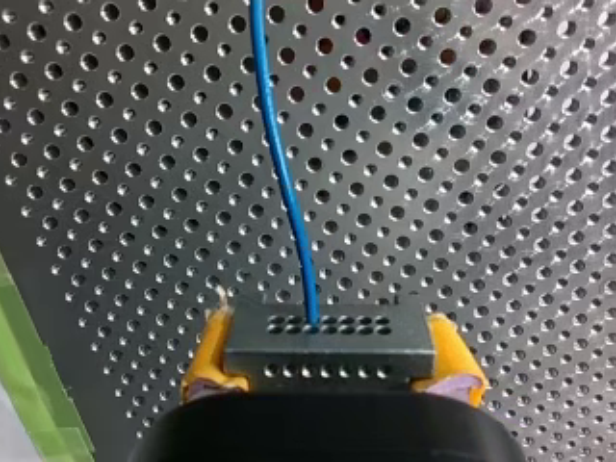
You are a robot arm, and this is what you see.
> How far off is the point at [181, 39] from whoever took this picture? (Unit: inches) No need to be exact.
12 in.
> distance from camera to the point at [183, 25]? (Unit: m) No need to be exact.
0.30 m.
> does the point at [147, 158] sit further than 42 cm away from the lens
Nope.
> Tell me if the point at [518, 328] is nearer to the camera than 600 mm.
Yep.
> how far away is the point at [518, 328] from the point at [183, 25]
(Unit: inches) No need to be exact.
11 in.
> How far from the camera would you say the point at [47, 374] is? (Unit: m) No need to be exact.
0.40 m.
